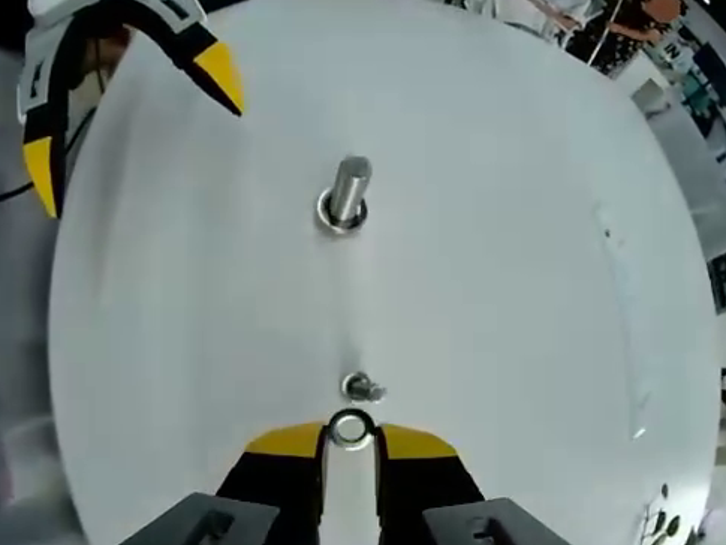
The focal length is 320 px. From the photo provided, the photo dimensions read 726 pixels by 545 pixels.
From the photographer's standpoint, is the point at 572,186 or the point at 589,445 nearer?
the point at 589,445

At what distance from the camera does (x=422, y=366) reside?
21.4cm

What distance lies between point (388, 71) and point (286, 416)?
0.347 m

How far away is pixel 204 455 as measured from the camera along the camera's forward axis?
0.534ft

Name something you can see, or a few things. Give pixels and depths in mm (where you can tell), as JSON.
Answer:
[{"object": "small washer", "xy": [351, 431], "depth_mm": 120}, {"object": "large upright bolt", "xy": [345, 195], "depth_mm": 187}, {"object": "thin small bolt", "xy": [363, 385]}]

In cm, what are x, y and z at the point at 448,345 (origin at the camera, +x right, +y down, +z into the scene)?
(6.3, 5.2, 22.2)

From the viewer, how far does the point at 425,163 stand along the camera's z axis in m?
0.268

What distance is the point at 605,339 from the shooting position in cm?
26.5

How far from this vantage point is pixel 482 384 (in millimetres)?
219

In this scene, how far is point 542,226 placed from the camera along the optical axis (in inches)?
11.08

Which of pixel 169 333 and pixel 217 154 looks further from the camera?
pixel 217 154

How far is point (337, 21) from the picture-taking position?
0.324 m

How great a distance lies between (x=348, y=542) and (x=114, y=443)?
7.11 inches

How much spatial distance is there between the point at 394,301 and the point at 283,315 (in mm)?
77

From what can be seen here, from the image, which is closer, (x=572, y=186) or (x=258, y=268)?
(x=258, y=268)

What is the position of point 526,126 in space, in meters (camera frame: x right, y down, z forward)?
(0.206, -0.183, 0.330)

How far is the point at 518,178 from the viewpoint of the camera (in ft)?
0.962

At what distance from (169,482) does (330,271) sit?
19.0 centimetres
